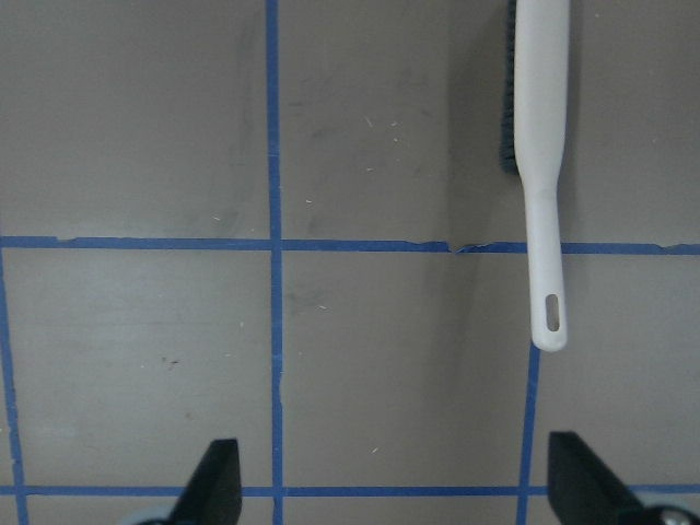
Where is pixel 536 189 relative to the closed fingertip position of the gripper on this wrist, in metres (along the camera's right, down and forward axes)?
(0.128, -0.114, 0.225)

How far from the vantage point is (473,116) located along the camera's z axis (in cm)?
43.1

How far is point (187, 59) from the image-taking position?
1.368 ft

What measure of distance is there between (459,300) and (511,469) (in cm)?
17.8

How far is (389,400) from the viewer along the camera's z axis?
474 mm

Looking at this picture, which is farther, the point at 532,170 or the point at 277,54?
the point at 277,54

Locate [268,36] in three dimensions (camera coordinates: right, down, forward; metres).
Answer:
(-0.068, -0.187, 0.416)

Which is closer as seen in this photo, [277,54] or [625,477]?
[277,54]

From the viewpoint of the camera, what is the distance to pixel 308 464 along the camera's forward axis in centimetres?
48.3

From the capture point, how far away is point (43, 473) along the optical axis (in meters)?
0.478

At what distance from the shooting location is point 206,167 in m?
0.433

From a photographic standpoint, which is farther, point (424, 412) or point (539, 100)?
point (424, 412)

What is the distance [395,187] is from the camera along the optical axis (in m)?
0.440

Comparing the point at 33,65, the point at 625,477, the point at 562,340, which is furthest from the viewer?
the point at 625,477

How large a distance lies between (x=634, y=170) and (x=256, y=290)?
0.348 metres

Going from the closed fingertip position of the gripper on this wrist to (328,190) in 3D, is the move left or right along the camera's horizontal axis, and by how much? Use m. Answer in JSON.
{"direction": "left", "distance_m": 0.032}

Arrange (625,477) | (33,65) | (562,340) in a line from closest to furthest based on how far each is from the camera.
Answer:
1. (562,340)
2. (33,65)
3. (625,477)

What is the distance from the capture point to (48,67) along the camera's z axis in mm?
415

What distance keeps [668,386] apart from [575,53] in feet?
1.044

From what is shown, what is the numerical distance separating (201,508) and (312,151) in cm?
35.5

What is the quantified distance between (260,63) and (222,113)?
0.169 feet

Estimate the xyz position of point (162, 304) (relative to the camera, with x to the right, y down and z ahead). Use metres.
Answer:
(-0.168, 0.036, 0.452)

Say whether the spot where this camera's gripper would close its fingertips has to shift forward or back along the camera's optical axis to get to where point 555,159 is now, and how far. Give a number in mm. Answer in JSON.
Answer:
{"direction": "forward", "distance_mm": 224}

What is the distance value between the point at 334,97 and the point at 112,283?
0.828ft

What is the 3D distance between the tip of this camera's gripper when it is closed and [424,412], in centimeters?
33.2

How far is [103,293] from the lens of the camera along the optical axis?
0.449 m

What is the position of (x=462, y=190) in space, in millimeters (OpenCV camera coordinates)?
(96, -64, 442)
